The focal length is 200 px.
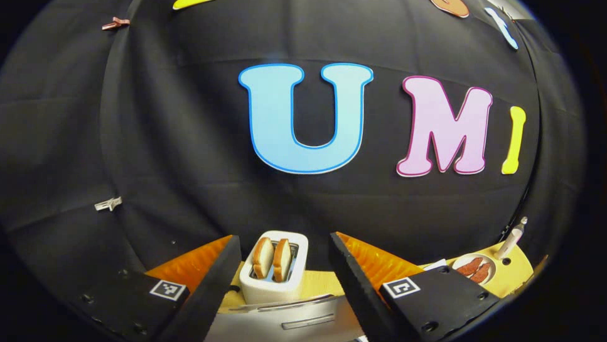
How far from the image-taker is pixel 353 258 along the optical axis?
0.113 metres

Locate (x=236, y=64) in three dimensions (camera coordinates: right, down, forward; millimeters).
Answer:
(-159, -295, 407)

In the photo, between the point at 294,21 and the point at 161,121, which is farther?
the point at 161,121

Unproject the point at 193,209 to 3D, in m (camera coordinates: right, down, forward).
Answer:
(-0.328, 0.139, 0.535)

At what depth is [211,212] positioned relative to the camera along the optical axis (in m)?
0.534

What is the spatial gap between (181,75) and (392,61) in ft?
1.843

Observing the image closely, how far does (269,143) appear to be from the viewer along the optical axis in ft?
1.535

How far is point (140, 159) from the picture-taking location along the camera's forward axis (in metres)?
0.470

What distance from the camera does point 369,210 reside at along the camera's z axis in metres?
0.513

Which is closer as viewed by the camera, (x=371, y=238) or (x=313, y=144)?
(x=313, y=144)

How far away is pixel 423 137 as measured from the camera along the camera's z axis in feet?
1.476

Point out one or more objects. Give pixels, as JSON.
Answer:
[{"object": "white toaster", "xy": [273, 268]}]

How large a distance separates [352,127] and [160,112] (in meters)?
0.520

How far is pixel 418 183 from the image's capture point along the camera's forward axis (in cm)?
48.9

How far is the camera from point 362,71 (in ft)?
1.337

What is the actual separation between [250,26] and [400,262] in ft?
1.902

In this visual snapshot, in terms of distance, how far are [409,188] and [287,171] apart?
1.093 feet
